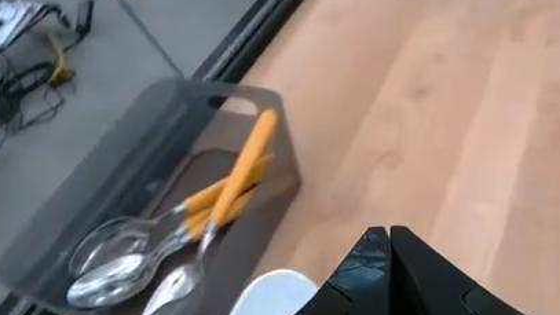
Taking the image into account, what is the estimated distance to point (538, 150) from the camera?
0.325 metres

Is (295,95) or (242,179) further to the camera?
(295,95)

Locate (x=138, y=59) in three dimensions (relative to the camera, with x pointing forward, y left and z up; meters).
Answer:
(2.442, 0.717, 0.501)

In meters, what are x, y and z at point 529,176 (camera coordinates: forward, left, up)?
(0.313, -0.188, -0.014)

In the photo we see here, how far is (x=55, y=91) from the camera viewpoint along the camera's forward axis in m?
2.491

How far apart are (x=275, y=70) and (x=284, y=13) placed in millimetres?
97

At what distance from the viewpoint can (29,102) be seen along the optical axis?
250.6 centimetres

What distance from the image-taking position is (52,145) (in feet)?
7.149

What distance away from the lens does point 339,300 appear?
68mm

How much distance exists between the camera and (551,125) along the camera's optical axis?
1.098 feet

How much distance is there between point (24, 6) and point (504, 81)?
3120mm

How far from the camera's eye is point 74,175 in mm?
370

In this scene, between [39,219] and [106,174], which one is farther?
[106,174]

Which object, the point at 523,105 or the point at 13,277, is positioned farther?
the point at 523,105

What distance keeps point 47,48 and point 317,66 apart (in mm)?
2763

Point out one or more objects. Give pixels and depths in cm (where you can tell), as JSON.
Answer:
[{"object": "grey tray", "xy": [160, 131], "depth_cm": 41.8}, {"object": "orange spoons", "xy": [229, 179]}]

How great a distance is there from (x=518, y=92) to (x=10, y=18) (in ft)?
10.153

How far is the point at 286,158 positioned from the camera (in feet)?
1.210
